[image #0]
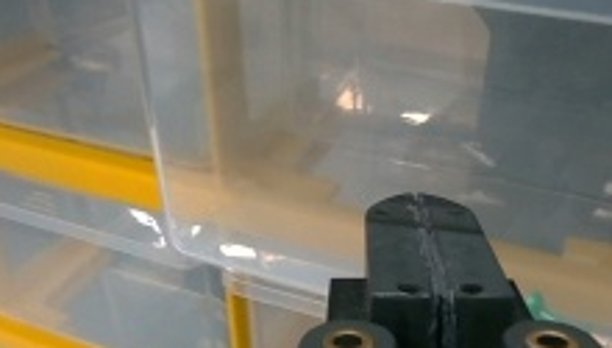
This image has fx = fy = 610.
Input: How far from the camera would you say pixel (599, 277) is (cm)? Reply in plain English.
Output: Estimated at 12.7 cm.
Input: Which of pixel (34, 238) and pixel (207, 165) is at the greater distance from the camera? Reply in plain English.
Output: I think pixel (34, 238).
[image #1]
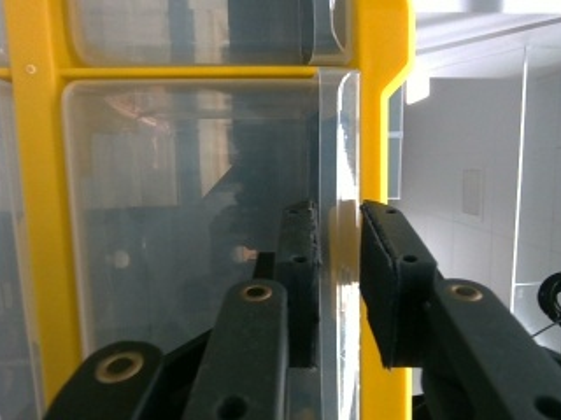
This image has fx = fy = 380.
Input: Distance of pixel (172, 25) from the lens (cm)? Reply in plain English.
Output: Roughly 11.2 cm from the viewpoint.
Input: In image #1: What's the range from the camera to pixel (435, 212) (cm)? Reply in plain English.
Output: Roughly 246.2 cm.
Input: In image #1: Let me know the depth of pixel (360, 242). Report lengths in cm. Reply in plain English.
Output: It's 9.2 cm away.
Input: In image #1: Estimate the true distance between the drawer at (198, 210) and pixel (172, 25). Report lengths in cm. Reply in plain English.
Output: ~5.6 cm
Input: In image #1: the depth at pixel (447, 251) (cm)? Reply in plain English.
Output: The depth is 240.8 cm.
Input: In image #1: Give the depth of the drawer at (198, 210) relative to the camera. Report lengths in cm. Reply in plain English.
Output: 9.9 cm, roughly.
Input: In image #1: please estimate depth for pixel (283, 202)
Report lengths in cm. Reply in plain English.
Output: Roughly 9.9 cm from the viewpoint.
